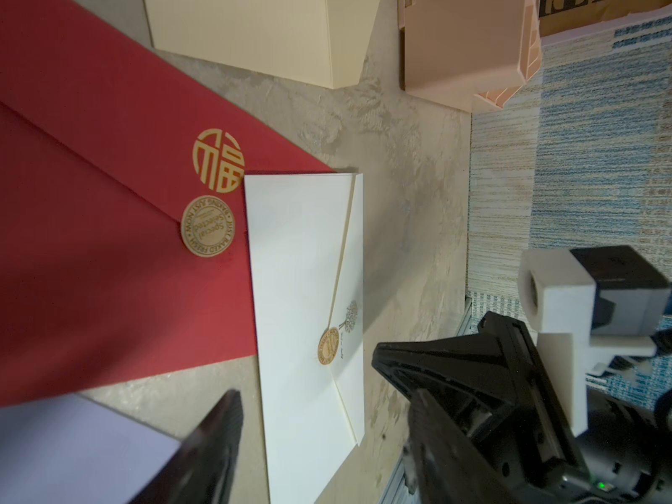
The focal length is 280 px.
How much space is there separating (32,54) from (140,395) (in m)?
0.107

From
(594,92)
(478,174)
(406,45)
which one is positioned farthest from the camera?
(478,174)

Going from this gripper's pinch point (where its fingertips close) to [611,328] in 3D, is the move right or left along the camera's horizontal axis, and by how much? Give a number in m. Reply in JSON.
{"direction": "right", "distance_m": 0.130}

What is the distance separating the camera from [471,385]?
6.95 inches

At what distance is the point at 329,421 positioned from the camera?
217mm

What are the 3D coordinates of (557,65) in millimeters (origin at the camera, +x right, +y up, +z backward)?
(369, 291, -469)

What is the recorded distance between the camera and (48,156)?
0.078 metres

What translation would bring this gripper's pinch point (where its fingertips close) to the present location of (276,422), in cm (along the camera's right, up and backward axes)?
(-3.3, -4.7, -7.3)

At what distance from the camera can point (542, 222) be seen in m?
0.552

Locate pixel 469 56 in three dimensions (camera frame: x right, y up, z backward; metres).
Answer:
(0.108, 0.149, -0.227)

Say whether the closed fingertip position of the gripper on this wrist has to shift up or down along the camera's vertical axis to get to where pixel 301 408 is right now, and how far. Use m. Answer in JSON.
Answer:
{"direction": "down", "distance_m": 0.048}

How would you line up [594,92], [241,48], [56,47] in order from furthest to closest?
[594,92] → [241,48] → [56,47]

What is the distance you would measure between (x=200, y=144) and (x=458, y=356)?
0.192m

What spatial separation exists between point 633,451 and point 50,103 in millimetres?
315

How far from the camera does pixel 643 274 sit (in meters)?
0.132

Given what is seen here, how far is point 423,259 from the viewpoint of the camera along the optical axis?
36.0 cm

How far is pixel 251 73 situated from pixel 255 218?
0.064 metres

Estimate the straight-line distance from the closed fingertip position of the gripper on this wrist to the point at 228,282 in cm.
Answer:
6.9

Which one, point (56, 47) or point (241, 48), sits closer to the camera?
point (56, 47)

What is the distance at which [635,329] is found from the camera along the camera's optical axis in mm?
133

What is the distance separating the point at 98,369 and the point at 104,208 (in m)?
0.051

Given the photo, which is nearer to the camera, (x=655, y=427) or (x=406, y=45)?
(x=655, y=427)

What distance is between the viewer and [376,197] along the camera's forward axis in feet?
0.799

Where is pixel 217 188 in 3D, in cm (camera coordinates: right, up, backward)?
(-5.2, 2.6, -12.2)

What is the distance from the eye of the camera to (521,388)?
0.174 meters

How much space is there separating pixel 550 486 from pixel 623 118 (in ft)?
1.785

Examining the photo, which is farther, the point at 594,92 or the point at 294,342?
the point at 594,92
